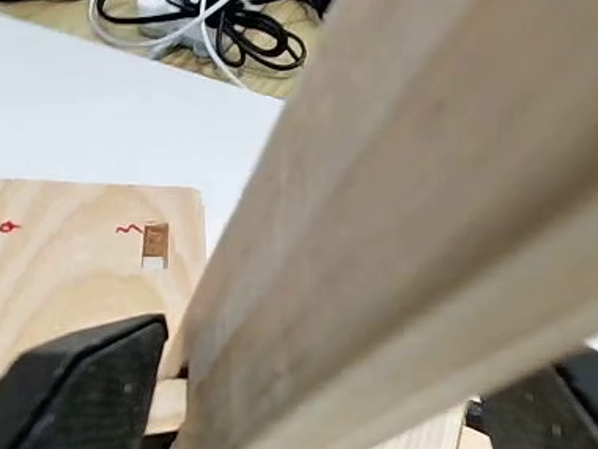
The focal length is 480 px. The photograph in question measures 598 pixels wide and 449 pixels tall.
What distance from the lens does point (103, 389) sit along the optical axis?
0.238 ft

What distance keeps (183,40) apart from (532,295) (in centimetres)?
42.2

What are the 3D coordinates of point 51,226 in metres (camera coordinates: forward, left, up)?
(0.229, 0.115, -0.002)

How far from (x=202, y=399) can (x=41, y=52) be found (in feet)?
1.17

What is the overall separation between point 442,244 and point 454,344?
12 mm

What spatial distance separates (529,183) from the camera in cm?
4.8

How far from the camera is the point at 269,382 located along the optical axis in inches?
3.00

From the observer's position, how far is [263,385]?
7.8cm

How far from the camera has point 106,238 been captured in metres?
0.23

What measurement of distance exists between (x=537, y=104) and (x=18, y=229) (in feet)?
0.76

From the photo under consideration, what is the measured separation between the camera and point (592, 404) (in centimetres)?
5.9

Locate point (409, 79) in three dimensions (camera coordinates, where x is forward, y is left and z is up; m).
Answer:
(0.063, -0.014, 0.018)

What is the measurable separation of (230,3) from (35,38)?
0.544ft

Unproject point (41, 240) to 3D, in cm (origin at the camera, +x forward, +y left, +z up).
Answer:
(22.2, 11.6, -0.8)

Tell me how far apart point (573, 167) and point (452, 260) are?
15 mm

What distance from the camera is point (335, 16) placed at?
0.08 meters

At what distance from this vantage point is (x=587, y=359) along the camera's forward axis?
0.07 metres

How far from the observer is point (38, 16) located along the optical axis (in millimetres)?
420
